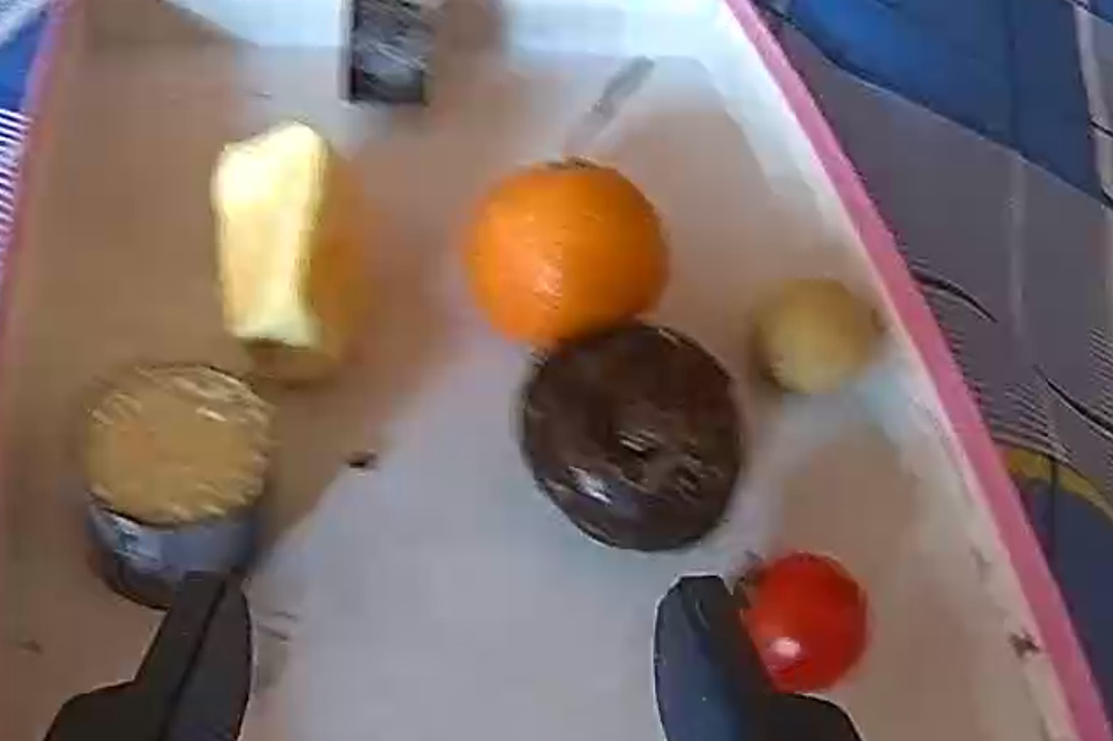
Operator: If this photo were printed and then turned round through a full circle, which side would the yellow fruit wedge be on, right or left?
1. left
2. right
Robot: 1
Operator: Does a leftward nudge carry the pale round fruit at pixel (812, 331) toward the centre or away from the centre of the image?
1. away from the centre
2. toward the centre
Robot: 2
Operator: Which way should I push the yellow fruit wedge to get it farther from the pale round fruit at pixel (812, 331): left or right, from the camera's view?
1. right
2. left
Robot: 2
